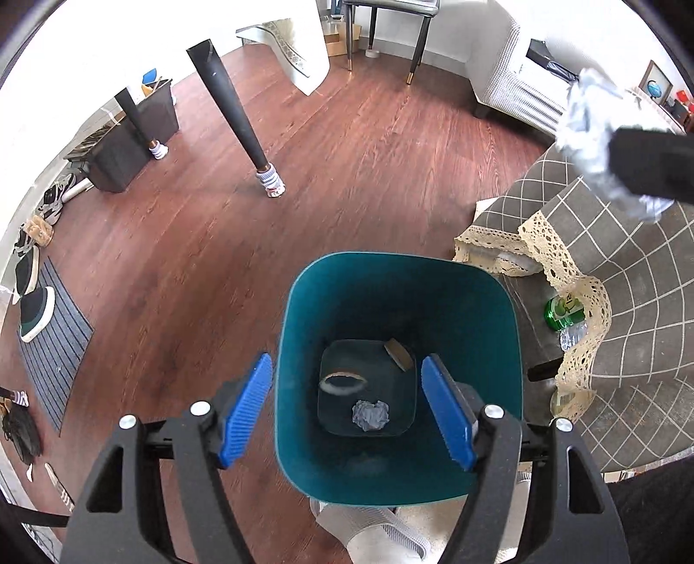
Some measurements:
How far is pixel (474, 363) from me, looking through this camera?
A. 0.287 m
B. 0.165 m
A.
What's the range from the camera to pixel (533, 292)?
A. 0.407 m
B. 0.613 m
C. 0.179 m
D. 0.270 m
A.
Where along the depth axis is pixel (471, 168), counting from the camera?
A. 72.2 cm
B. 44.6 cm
A.
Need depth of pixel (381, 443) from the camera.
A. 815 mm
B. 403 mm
B.
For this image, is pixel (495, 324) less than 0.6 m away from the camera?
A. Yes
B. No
A.
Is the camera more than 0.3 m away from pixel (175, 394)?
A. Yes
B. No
A.
